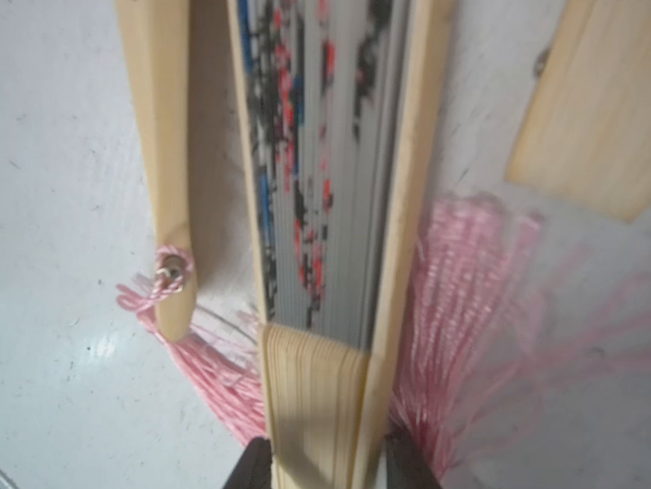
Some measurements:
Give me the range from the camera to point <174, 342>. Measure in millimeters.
I'd estimate 106 millimeters.
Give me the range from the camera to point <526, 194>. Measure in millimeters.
I'd estimate 72 millimeters.
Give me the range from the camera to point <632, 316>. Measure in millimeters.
I'd estimate 74 millimeters.
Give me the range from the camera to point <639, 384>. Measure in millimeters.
I'd estimate 77 millimeters.
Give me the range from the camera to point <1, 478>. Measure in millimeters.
I'd estimate 171 millimeters.
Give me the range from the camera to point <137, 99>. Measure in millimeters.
I'd estimate 77 millimeters.
